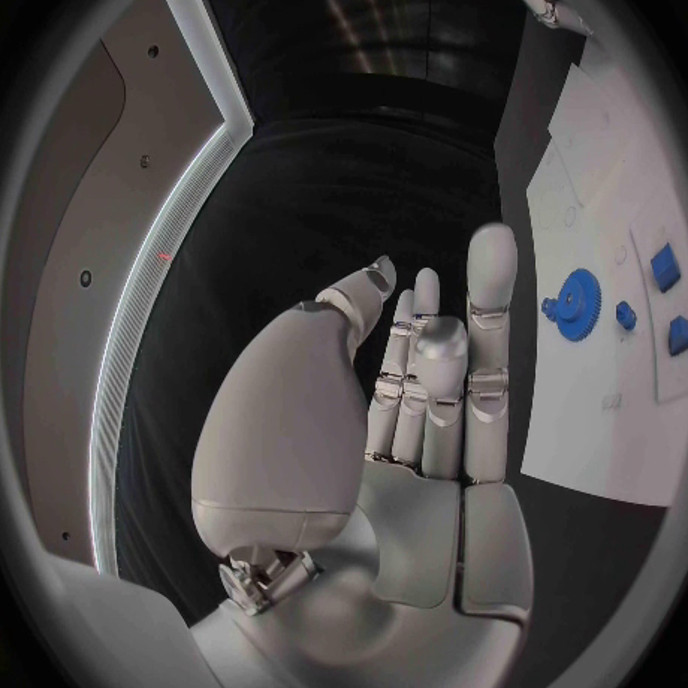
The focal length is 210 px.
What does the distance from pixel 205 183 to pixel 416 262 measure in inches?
60.47

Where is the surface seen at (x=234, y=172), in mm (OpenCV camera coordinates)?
(-764, -939, 1089)

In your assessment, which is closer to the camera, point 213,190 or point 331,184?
point 331,184

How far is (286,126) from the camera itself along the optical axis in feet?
3.461

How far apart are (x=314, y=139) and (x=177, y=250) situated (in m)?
1.085

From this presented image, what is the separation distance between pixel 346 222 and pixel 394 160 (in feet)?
1.065

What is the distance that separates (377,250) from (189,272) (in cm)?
103.0

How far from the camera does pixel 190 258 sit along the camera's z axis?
3.161 ft

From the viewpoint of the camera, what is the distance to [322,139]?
0.867 meters

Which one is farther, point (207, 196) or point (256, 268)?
point (207, 196)

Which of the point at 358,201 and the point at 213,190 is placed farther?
the point at 213,190

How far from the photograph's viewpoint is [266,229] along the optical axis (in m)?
0.786

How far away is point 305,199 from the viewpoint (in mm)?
763

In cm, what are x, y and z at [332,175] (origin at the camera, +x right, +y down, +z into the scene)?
(-5.2, -57.8, 75.7)

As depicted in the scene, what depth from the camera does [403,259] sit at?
1.869 feet

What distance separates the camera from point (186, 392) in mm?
719

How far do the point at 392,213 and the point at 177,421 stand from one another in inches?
43.60

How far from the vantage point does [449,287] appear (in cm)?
53.2

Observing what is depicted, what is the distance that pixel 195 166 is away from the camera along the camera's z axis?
3.298 ft

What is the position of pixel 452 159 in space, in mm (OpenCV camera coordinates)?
(431, -597, 612)

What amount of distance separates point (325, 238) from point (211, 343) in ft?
1.831
